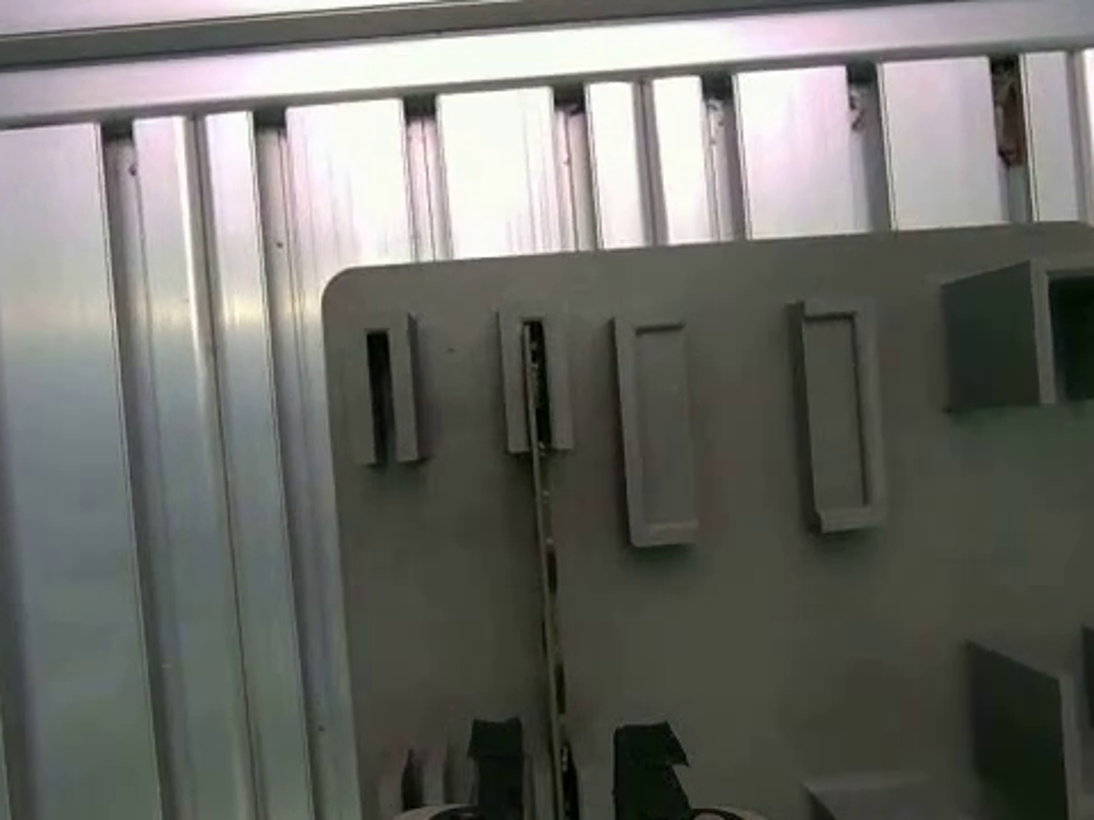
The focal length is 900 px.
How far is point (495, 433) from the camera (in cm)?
23.1
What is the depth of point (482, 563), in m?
0.231
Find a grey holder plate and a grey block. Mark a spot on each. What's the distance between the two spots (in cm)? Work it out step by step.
Grey holder plate: pixel (794, 534), depth ≈ 23.3 cm
Grey block: pixel (833, 333), depth ≈ 22.5 cm
Difference across the image ≈ 5.2 cm
Depth difference = 23.3 - 22.5 = 0.8 cm
Distance = sqrt(difference across the image^2 + depth difference^2) = sqrt(5.2^2 + 0.8^2) = 5.3 cm
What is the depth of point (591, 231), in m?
0.241
